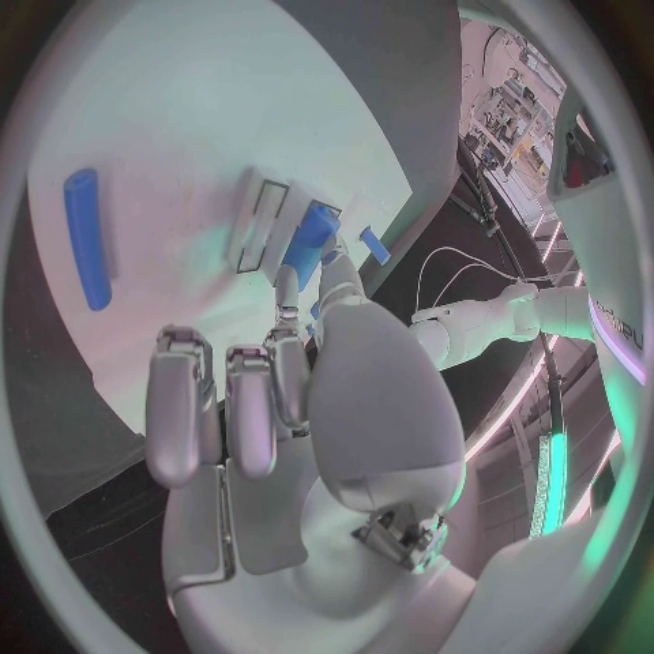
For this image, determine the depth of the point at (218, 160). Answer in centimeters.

6.7 centimeters

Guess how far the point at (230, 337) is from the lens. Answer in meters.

0.190 meters

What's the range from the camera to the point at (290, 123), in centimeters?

7.6 centimeters

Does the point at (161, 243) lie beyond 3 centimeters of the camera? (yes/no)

Yes

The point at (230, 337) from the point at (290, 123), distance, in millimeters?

173 millimeters

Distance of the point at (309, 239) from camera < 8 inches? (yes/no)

Yes

